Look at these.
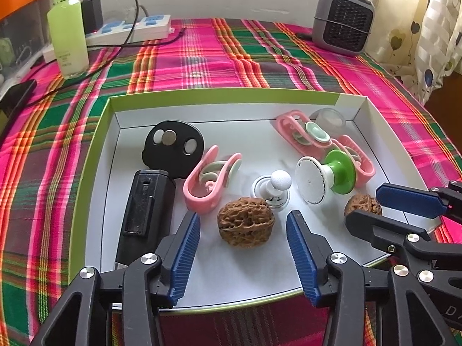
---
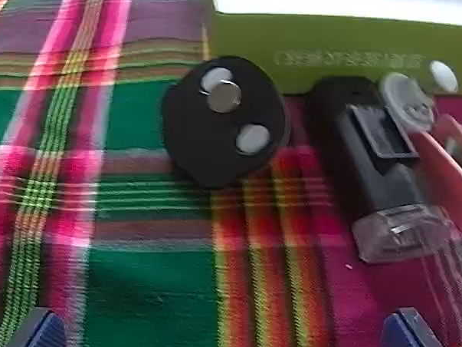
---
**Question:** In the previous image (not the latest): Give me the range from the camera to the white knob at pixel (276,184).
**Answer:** 12.1 cm

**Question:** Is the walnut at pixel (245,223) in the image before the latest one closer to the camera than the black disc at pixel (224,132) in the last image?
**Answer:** Yes

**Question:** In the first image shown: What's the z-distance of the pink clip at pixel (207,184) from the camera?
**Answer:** 13.1 cm

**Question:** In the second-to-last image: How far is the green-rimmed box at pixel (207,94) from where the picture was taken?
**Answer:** 16.4 cm

